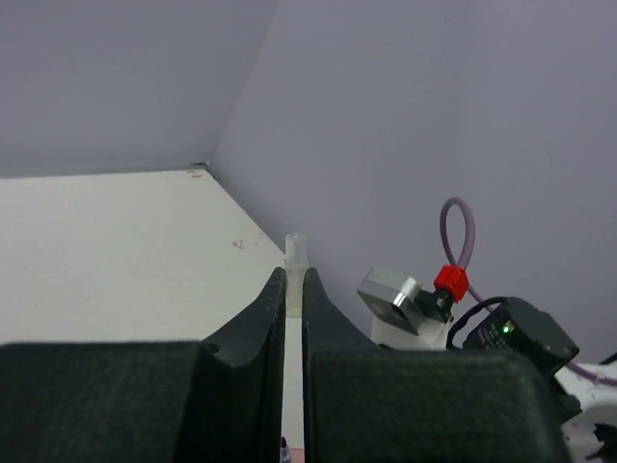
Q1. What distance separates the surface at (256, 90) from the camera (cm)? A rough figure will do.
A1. I'd say 89 centimetres.

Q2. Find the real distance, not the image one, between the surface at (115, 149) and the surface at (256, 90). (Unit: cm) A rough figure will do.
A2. Straight line: 34 centimetres.

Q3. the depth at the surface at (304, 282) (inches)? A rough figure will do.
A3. I'd say 5 inches.

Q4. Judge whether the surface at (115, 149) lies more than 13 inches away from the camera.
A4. yes

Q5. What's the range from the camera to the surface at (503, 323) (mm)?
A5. 276 millimetres from the camera.

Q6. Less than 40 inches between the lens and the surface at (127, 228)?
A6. yes

